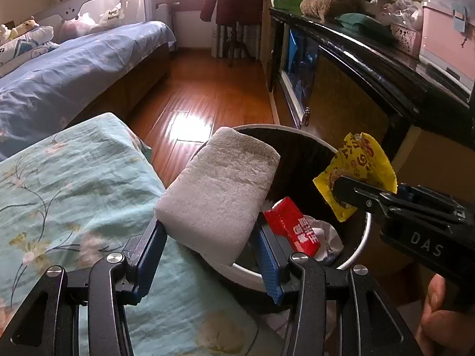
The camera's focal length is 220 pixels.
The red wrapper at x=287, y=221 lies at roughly 17.5 cm from the camera.
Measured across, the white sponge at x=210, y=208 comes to 4.6 cm.
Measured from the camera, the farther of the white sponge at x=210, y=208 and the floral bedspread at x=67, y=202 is the floral bedspread.
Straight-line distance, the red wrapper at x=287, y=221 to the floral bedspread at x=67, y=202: 24.6 cm.
